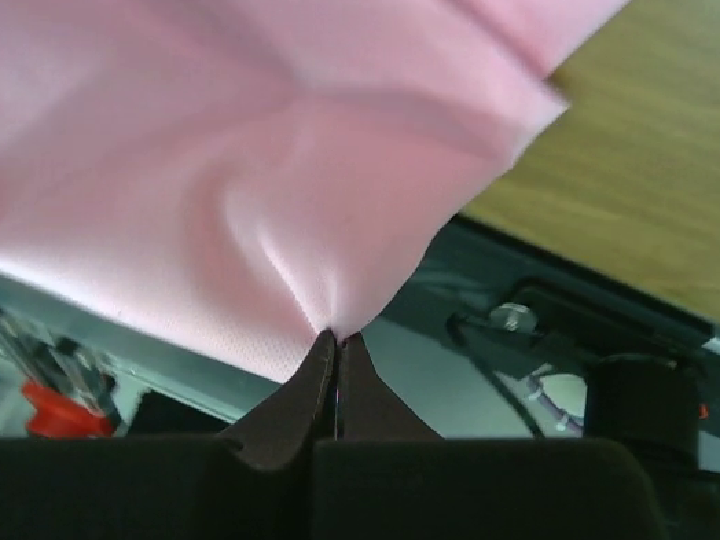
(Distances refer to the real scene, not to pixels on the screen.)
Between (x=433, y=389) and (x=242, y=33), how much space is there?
0.344m

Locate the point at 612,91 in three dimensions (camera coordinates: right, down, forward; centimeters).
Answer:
(10.1, -7.1, 21.4)

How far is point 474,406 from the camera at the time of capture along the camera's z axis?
47.5 centimetres

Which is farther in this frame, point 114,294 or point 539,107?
point 539,107

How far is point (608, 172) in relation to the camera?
0.245m

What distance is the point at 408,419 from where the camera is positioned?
8.6cm

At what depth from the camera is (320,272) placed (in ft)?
0.513

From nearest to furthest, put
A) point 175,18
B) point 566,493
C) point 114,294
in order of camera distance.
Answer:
point 566,493 → point 114,294 → point 175,18

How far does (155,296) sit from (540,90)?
0.166 meters

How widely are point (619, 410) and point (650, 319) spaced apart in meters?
0.057

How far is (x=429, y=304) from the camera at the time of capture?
37.3 cm

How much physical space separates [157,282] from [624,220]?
0.217 meters

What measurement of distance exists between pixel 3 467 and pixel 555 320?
334 millimetres

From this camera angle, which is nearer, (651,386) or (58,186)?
(58,186)

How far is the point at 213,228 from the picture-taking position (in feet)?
0.568

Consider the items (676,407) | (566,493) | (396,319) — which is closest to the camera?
(566,493)

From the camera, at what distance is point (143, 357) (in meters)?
0.696

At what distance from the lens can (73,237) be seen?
0.183m

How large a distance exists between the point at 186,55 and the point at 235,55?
2.0 centimetres

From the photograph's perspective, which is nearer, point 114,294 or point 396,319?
point 114,294

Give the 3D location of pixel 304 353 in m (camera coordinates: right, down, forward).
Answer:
(-0.016, 0.024, 0.154)

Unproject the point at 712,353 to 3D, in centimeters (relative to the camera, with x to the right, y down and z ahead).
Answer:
(21.0, 5.0, 31.7)

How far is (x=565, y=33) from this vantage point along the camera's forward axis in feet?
0.662
